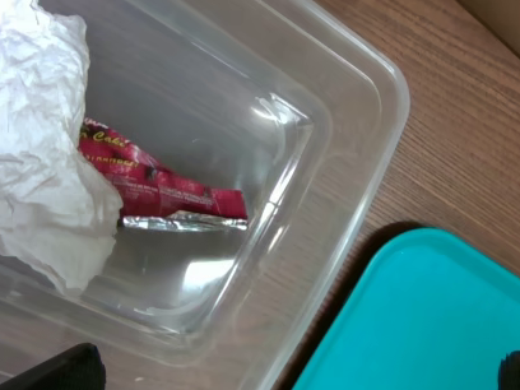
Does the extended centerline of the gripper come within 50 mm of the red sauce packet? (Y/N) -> N
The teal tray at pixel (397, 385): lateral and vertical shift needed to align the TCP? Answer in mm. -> Right: 71 mm / down: 176 mm
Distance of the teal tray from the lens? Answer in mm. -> 310 mm
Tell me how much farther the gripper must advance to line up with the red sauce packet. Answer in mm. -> 128 mm
